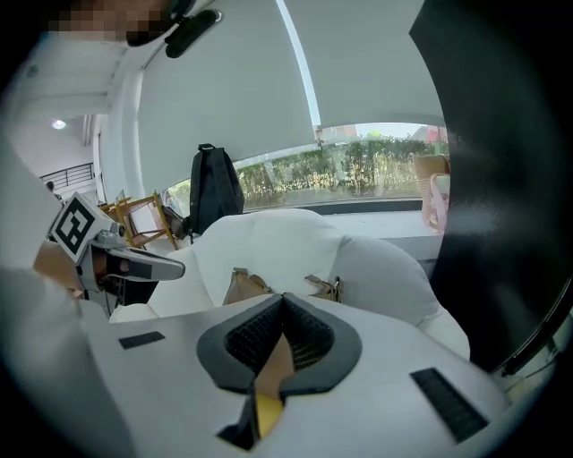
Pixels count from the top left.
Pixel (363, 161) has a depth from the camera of 0.641 m.
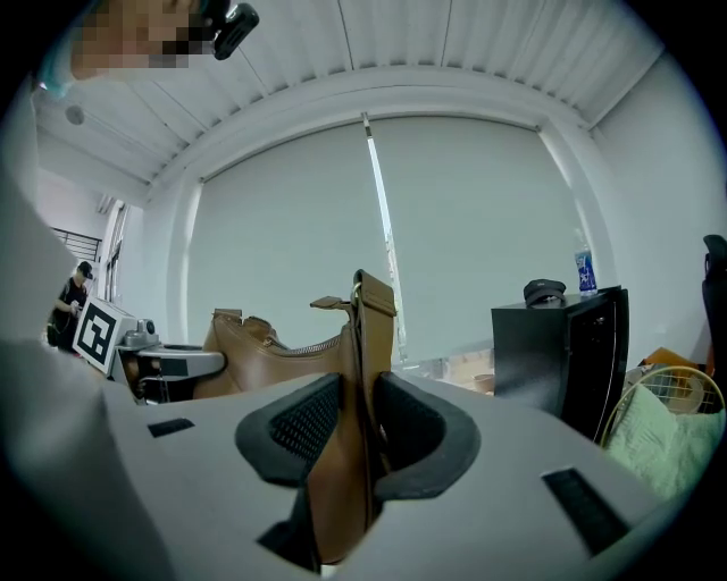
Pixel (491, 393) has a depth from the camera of 0.685 m.
